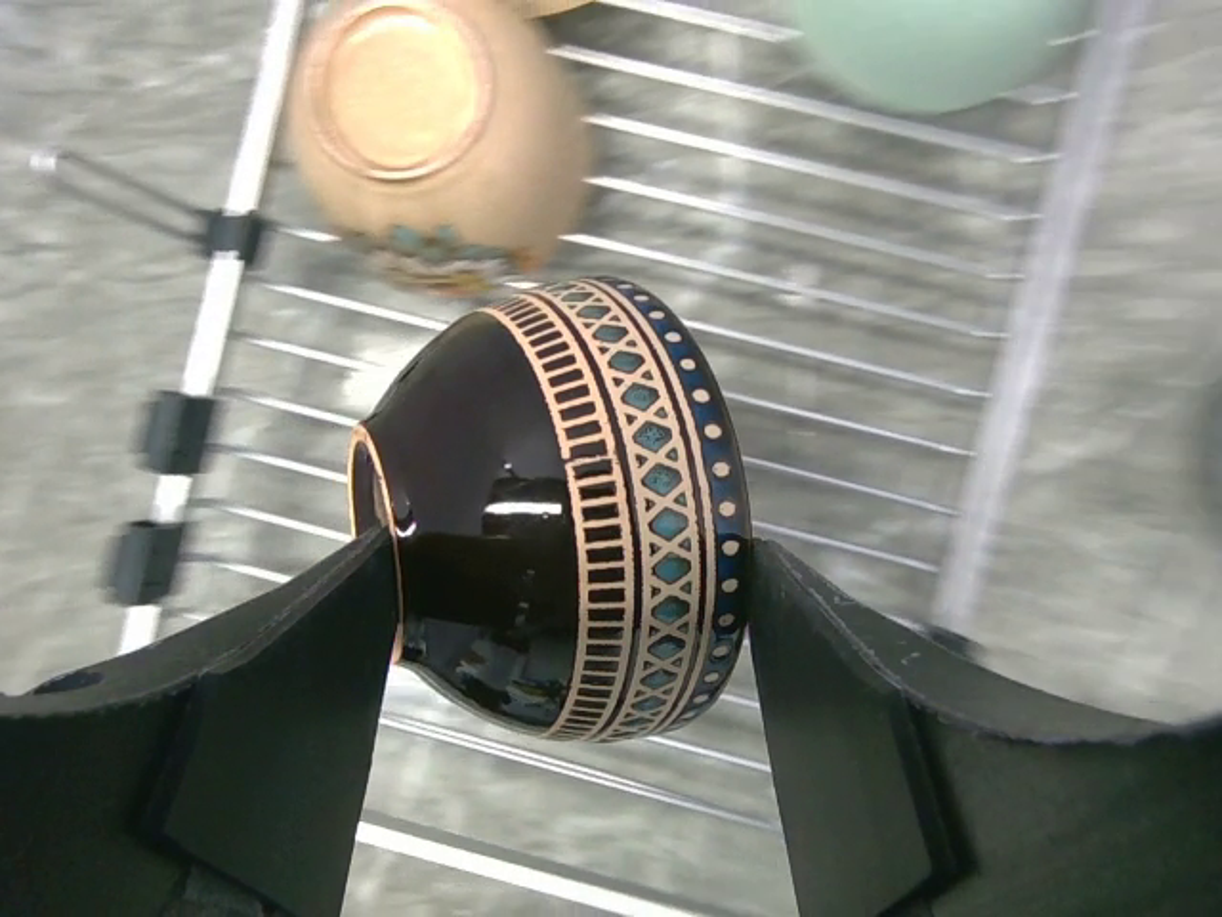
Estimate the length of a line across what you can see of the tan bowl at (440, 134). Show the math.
Physical size ≈ 10.4 cm
Opposite edges: (293, 147), (589, 147)
Apparent size = 589 − 293 = 296 px
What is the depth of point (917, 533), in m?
0.338
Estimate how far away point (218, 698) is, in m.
0.079
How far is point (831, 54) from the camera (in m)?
0.279
